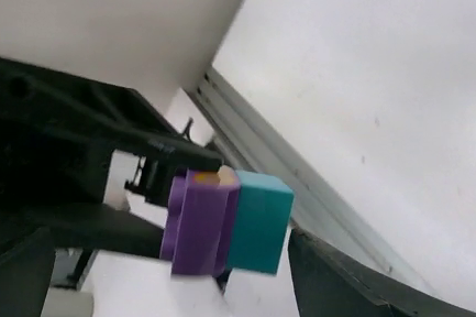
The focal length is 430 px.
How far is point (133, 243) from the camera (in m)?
0.170
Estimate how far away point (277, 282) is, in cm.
49.9
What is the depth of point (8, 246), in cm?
12.1
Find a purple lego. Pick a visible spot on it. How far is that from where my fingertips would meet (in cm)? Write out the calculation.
Where the fingertips would meet: pixel (169, 237), depth ≈ 14.9 cm
Purple lego: pixel (202, 204), depth ≈ 13.8 cm
Forward = object depth − fingertip depth = 13.8 − 14.9 = -1.1 cm
Right of the fingertips ≈ 1.1 cm
Down from the fingertips ≈ -1.2 cm
Straight-line distance = √(forward² + right² + down²) = √((-1.1)² + 1.1² + (-1.2)²) = 2.0 cm
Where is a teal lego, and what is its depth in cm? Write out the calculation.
Location: (266, 200)
Opposite edges: (235, 219), (286, 226)
Span in the image = √((286 − 235)² + (226 − 219)²) = 51 px
Actual span ≈ 1.8 cm
Depth = focal length × actual span / span in the image = 430 × 1.8 / 51 = 15.2 cm
